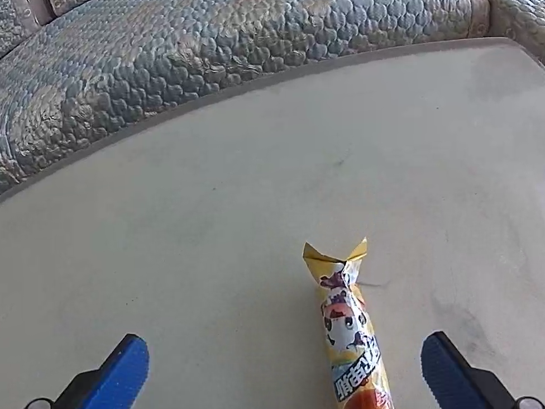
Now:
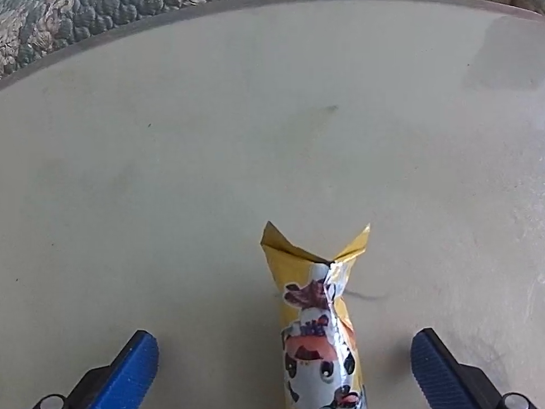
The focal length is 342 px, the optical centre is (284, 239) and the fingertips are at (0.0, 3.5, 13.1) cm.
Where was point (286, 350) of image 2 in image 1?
[324, 315]
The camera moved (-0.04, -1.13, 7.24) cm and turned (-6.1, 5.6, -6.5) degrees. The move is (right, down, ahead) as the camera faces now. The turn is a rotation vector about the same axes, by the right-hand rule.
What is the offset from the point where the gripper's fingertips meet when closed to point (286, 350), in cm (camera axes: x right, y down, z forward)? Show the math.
In image 1: (324, 315)
Lens distortion: small
Corrected for the turn = (324, 315) rotated by (6.1, -5.6, 6.5) degrees = (283, 279)
Disparity in y = 279 - 350 = -71 px
Pixels from centre = 279 - 239 = 40 px
Depth = (focal length × move down - pixels from centre × move ahead) / disparity = (342 × (-1.13) - 40 × 7.24) / (-71) = (-386.46 - 289.6) / (-71) = -676.06 / (-71) = 9.5 cm
Right of the camera = (x - centre x) × depth / focal length = (286 - 284) × 9.5 / 342 = 0.1 cm
Down from the camera = (y - centre y) × depth / focal length = (350 - 239) × 9.5 / 342 = 3.1 cm
Offset = (right, down, depth) - fingertips = (0.1, 3.1, 9.5) - (0.0, 3.5, 13.1) = (0.1, -0.4, -3.6) cm
Between the fingers? maybe
